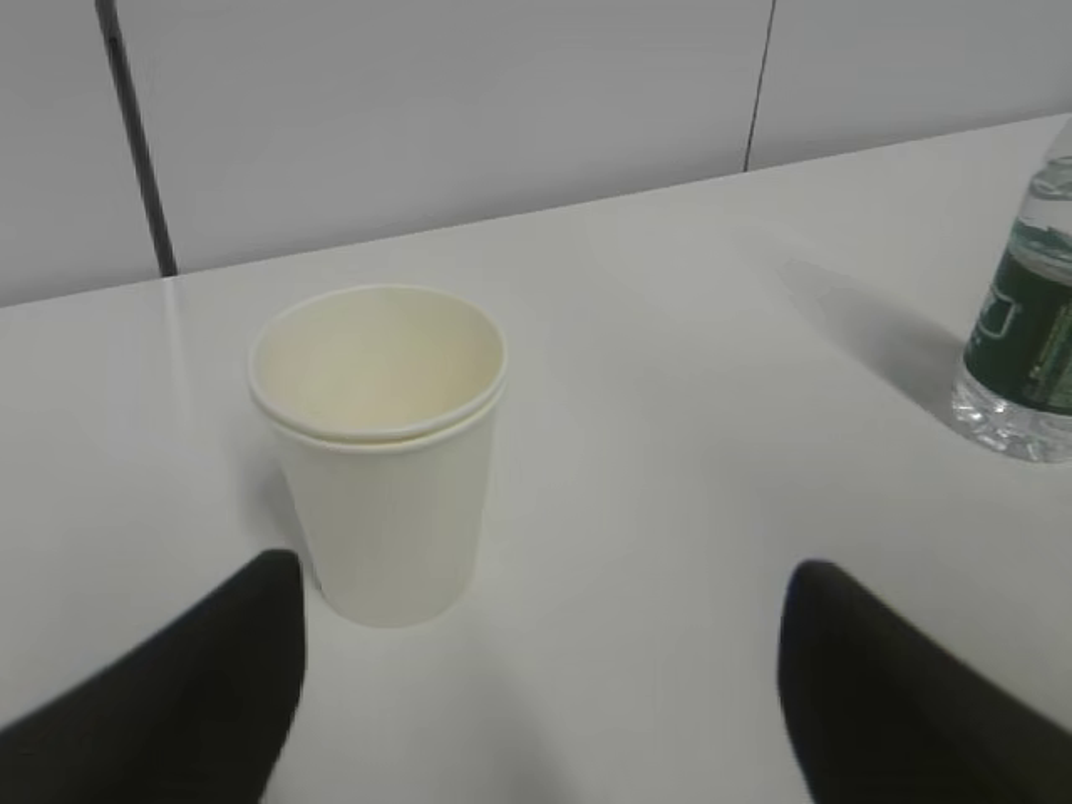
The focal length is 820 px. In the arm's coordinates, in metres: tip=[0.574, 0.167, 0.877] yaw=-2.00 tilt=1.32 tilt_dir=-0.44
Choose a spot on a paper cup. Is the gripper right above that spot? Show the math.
Paper cup: at (382, 449)
Spot straight below the gripper: below the picture
Offset right in the picture ≈ -0.038 m
Offset up in the picture ≈ 0.069 m
Picture right, in the arm's axes = (cos(yaw), sin(yaw)) = (cos(-2.00), sin(-2.00)) = (-0.416, -0.909)
Picture up, in the arm's axes = (-sin(yaw), cos(yaw)) = (0.909, -0.416)
Move = offset right · picture right + offset up · picture up = -0.038 · (-0.416, -0.909) + 0.069 · (0.909, -0.416) = (0.079, 0.006) m
Goal = tip + move = (0.574, 0.167) + (0.079, 0.006) = (0.653, 0.173) m
Distance to move = √(0.079² + 0.006²) = 0.079 m
Lined up (within 0.02 m)? 0.079 ≥ 0.02, so no
